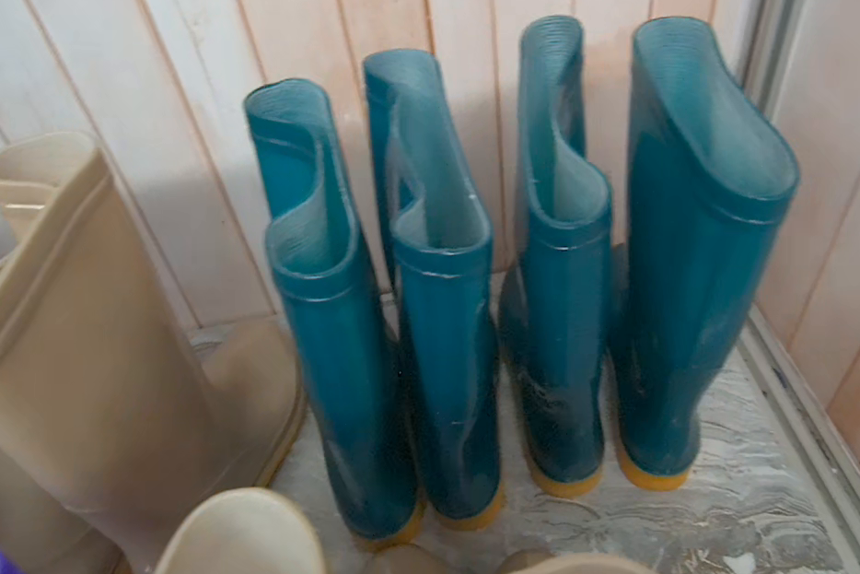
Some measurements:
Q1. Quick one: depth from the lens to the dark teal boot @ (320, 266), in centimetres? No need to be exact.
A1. Its depth is about 27 cm.

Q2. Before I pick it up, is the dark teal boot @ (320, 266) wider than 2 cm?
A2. Yes

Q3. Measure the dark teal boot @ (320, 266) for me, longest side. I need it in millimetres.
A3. Approximately 281 mm.

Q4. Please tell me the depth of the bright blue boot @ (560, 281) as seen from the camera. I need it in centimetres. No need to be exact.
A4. Maybe 28 cm.

